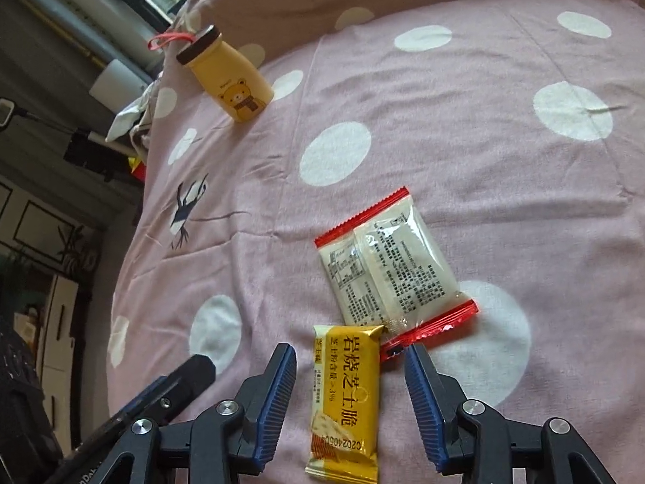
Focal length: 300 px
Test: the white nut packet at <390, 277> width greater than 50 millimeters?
yes
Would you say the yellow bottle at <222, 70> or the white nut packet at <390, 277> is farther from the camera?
the yellow bottle
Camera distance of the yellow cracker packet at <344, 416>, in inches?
5.5 inches
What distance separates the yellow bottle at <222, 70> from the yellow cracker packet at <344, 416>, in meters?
0.370 meters
